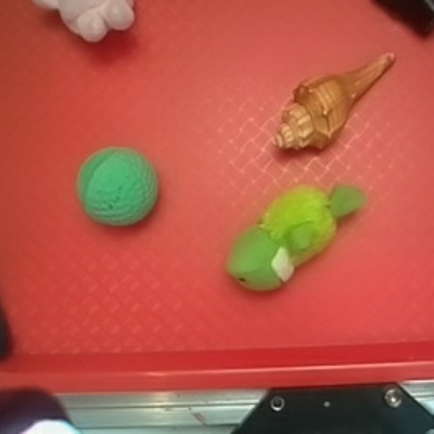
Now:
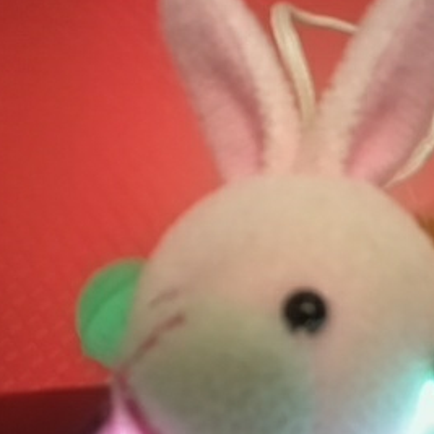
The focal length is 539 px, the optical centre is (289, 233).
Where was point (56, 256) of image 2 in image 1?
[50, 169]
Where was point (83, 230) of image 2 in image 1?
[66, 147]
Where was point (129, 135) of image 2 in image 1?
[87, 76]
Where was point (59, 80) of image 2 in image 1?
[29, 48]
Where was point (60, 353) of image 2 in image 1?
[66, 236]
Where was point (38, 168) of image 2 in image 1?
[25, 111]
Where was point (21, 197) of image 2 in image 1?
[17, 134]
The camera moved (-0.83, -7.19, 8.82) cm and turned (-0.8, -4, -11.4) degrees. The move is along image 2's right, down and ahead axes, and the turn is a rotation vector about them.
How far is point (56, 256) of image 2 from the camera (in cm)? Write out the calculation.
Match in image 1: (50, 169)
Lens distortion: small
With the camera's turn undone = (50, 169) rotated by (0.8, 4, 11.4) degrees = (110, 122)
Shift in y = 122 - 256 = -134 px
Pixels from centre = 122 - 233 = -111 px
Depth = (focal length × move down - pixels from centre × move ahead) / shift = (539 × (-7.19) - (-111) × 8.82) / (-134) = (-3875.41 - (-979.02)) / (-134) = -2896.39 / (-134) = 21.6 cm
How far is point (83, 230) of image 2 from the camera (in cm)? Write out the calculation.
Match in image 1: (66, 147)
Lens distortion: small
With the camera's turn undone = (66, 147) rotated by (0.8, 4, 11.4) degrees = (130, 104)
Shift in y = 104 - 230 = -126 px
Pixels from centre = 104 - 233 = -129 px
Depth = (focal length × move down - pixels from centre × move ahead) / shift = (539 × (-7.19) - (-129) × 8.82) / (-126) = (-3875.41 - (-1137.78)) / (-126) = -2737.63 / (-126) = 21.7 cm
